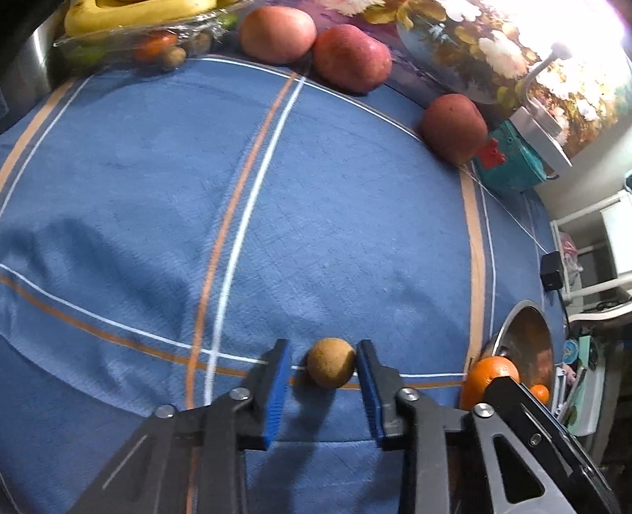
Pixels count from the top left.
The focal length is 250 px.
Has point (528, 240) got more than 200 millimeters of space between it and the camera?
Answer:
Yep.
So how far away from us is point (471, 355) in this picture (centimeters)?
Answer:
Estimated at 17.8 centimeters.
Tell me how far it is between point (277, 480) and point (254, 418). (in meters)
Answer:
Just about 0.082 meters.
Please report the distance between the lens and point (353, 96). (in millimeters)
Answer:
Maybe 213 millimeters.
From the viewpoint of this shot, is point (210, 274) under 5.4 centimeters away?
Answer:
Nope.
